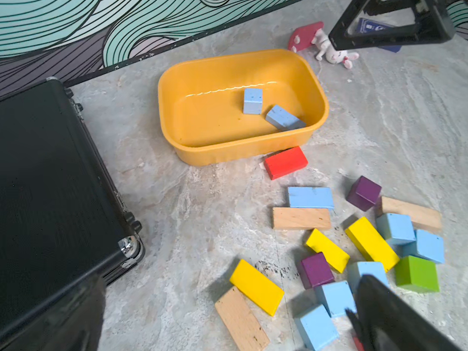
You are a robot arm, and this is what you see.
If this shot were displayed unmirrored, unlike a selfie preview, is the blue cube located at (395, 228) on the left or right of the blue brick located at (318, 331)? right
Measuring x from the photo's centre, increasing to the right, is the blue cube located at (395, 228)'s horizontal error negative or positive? positive
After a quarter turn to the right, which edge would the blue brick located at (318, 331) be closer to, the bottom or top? bottom
